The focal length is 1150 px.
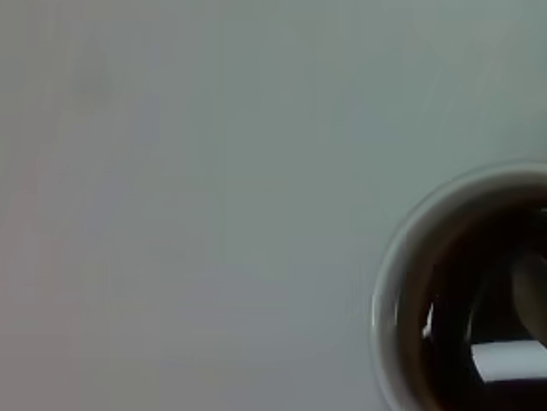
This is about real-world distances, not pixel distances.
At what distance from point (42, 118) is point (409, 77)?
13.3 cm

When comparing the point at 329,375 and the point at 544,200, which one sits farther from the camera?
the point at 329,375

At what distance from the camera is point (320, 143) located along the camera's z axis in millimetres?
389

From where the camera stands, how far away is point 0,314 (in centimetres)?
41.8

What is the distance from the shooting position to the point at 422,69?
380mm

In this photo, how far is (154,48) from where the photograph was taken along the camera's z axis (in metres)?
0.412

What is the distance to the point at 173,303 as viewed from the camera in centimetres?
39.8

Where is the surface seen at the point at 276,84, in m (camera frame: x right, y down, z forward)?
(0.001, -0.041, 0.396)

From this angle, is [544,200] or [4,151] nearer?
[544,200]

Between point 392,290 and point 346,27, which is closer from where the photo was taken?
point 392,290

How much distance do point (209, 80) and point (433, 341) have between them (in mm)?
130

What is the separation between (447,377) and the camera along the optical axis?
0.327 metres

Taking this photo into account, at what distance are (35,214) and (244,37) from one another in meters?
0.096

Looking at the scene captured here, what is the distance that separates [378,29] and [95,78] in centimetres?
10.4

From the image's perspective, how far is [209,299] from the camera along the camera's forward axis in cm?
39.5

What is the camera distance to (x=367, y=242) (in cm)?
38.0

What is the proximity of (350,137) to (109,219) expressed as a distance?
0.293 ft

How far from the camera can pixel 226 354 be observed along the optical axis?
390 millimetres

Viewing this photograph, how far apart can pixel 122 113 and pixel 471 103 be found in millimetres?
124

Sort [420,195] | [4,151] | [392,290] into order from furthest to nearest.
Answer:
[4,151] → [420,195] → [392,290]

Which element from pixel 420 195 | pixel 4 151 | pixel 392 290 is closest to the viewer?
pixel 392 290

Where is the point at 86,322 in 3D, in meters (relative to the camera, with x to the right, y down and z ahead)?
(-0.063, 0.039, 0.408)

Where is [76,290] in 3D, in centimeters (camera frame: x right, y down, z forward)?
(-6.7, 2.9, 41.0)
